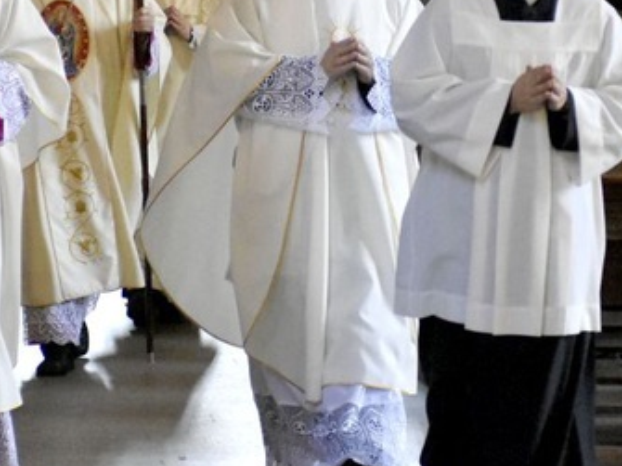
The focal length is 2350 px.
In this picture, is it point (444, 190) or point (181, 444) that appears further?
point (181, 444)

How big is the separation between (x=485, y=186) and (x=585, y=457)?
0.70 m

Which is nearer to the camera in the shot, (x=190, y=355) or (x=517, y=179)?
(x=517, y=179)

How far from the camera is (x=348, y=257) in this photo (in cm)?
676

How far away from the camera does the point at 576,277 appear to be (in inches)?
225

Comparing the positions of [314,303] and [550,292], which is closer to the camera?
[550,292]

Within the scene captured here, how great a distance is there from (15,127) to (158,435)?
5.44 ft

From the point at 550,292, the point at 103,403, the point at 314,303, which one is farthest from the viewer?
the point at 103,403

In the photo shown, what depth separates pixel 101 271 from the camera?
30.6 feet

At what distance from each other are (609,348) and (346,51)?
8.78ft

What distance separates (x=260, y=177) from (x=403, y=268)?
938 millimetres

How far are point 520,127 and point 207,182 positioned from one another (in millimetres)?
1799

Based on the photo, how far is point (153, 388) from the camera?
8.81 meters

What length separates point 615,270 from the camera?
25.2ft

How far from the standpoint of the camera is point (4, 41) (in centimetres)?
665

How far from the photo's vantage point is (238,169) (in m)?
6.94

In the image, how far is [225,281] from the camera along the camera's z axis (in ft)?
24.1

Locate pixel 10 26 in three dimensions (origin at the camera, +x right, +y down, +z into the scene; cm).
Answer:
(-85, -58, 665)

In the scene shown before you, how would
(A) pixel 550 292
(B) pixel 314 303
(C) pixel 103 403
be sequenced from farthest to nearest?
(C) pixel 103 403 > (B) pixel 314 303 > (A) pixel 550 292

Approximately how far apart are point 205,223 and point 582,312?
1.89 m

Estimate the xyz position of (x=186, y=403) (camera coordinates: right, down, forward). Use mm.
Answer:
(-447, 614, 8483)

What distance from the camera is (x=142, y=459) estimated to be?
7416mm

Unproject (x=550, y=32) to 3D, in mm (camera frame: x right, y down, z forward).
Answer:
(597, -500, 5842)
